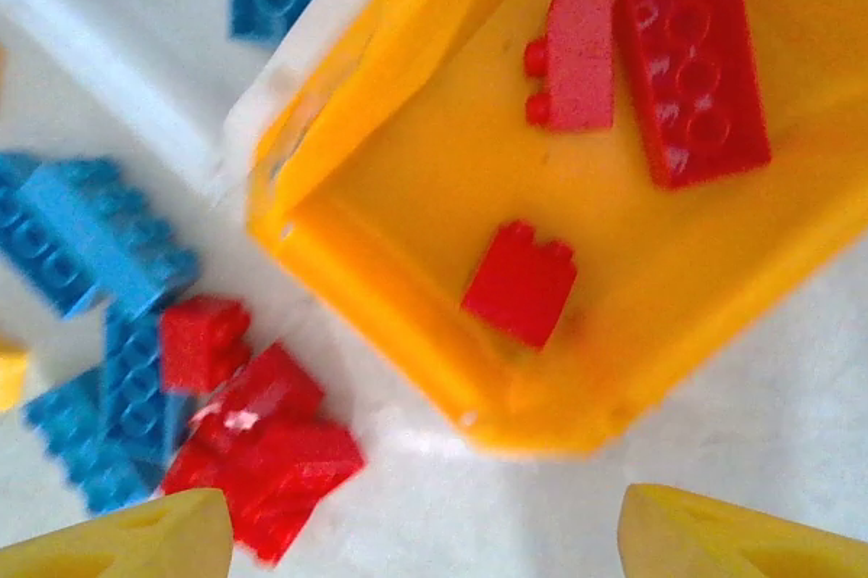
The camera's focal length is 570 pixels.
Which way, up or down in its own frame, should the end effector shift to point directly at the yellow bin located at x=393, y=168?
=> Up
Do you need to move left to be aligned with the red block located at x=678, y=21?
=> Nope
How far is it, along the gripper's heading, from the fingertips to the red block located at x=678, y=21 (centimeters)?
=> Approximately 12.4 centimeters
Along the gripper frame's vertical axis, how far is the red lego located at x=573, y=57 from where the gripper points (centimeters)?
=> Up by 6.3 centimeters
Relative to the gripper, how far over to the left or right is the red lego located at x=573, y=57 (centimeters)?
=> Right by 4.7 centimeters
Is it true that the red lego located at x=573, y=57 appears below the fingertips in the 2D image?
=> Nope
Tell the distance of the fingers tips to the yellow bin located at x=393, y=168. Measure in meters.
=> Approximately 0.149 meters
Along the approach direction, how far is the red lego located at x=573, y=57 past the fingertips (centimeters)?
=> Approximately 12.4 centimeters
